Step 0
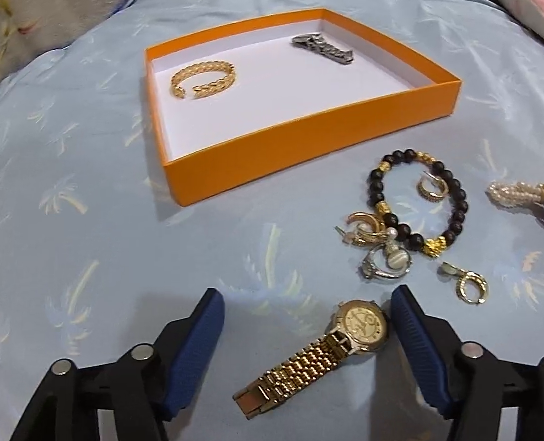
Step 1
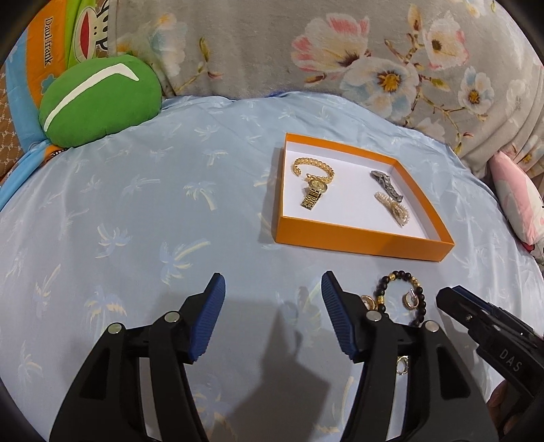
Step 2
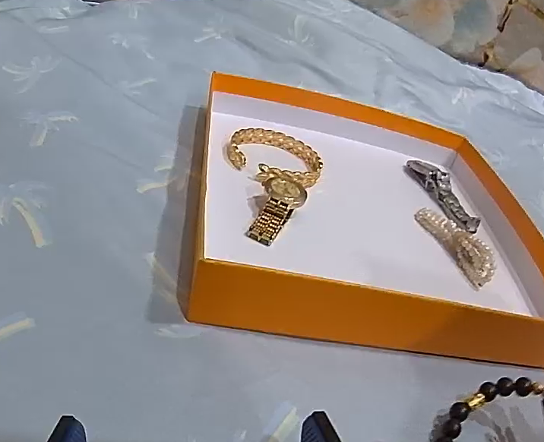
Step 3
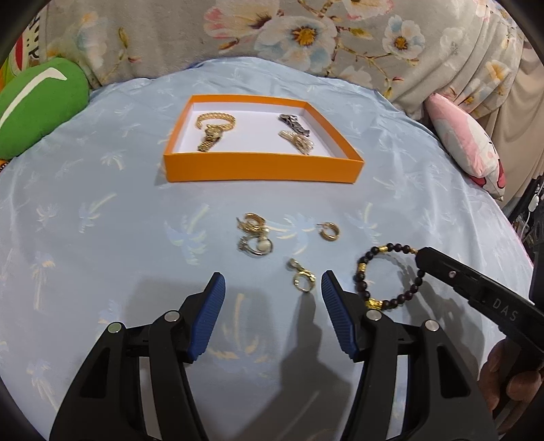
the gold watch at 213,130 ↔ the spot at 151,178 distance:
101 millimeters
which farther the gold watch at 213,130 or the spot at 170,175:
The gold watch at 213,130
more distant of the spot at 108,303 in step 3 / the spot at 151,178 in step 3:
The spot at 151,178 in step 3
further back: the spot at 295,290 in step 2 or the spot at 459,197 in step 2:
The spot at 459,197 in step 2
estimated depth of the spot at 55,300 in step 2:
161 millimeters
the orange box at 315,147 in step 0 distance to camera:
167 millimeters
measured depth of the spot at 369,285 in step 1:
161 millimeters
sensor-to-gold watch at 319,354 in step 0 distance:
105 millimeters
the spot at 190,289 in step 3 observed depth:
122 millimeters
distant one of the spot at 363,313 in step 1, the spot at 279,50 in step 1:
The spot at 279,50 in step 1
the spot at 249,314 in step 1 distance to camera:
134 millimeters
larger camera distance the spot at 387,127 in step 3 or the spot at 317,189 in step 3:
The spot at 387,127 in step 3
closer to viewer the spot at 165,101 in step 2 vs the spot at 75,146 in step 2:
The spot at 75,146 in step 2
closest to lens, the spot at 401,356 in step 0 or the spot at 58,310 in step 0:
The spot at 401,356 in step 0
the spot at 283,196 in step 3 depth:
195 millimeters
